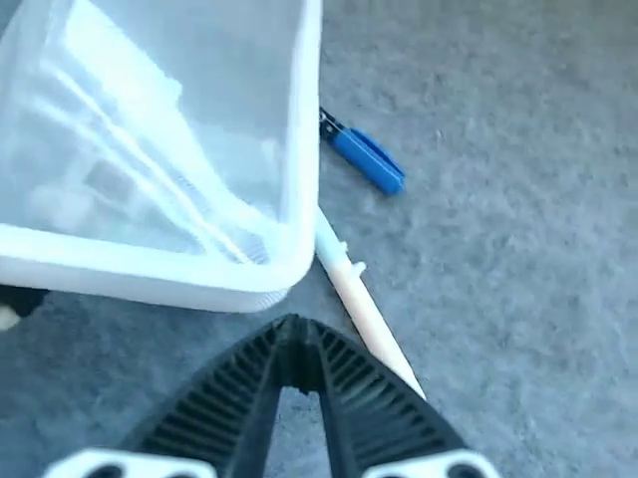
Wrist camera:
Q: Pixel (372, 119) and pixel (230, 337): which is further from the camera?
A: Pixel (372, 119)
Q: Not the pixel distance, the real one: how far is pixel (230, 337) from pixel (494, 96)? Roughly is fine. Say it as you would aloud.
A: Twenty centimetres
Q: For this image, determine the depth of pixel (364, 423). Roughly is fine. Say it as you would aloud.
A: Nine centimetres
